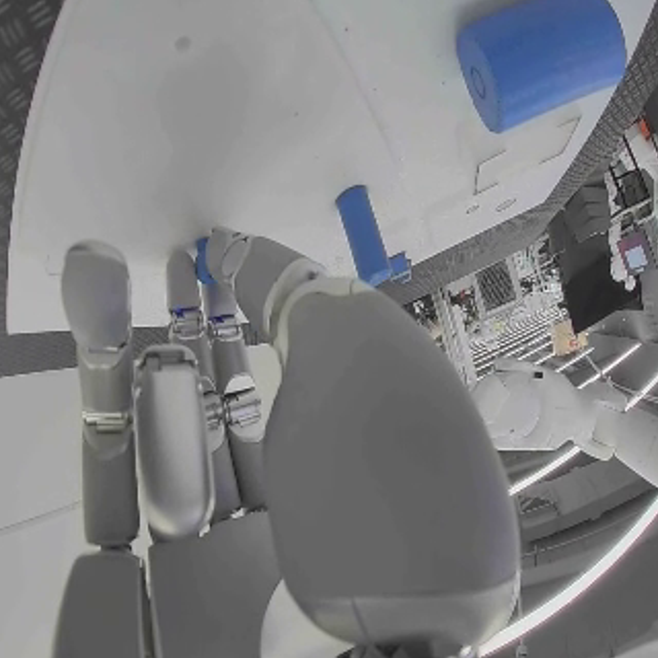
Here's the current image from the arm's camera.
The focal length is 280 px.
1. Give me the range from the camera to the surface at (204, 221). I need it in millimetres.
109 mm
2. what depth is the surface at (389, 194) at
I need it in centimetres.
15.5 cm
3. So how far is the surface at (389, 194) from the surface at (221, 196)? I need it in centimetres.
9.8 cm
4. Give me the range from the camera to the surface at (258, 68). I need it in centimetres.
6.1 cm
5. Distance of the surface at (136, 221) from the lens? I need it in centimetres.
8.9 cm
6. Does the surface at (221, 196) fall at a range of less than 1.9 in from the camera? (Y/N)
N
